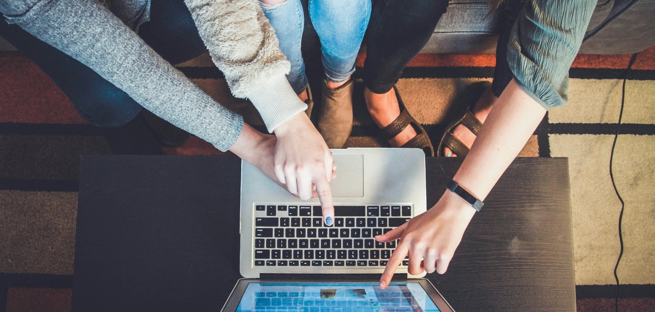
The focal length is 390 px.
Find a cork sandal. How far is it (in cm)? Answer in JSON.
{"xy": [463, 120], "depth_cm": 102.5}
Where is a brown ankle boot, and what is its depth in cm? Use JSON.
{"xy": [336, 114], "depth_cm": 97.8}
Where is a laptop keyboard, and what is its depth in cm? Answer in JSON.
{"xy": [322, 239], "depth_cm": 66.3}
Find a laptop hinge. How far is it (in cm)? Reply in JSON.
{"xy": [326, 276], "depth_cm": 65.7}
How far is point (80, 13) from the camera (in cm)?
56.1
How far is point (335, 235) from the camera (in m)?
0.665
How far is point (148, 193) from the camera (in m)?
0.675
